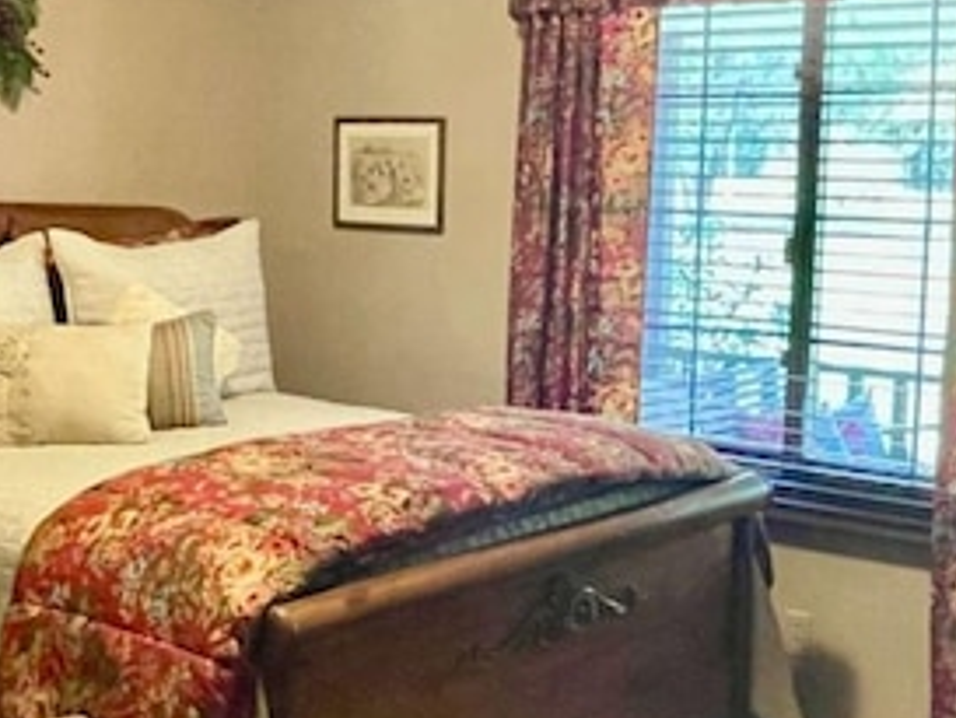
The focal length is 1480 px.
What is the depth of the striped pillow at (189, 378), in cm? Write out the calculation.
Endpoints: (178, 314), (188, 428)
Real size ≈ 25.5 cm
Size in the image = √((188 - 178)² + (428 - 314)²) = 114 px
Distance = focal length × real size / size in the image = 1480 × 25.5 / 114 = 331.1 cm
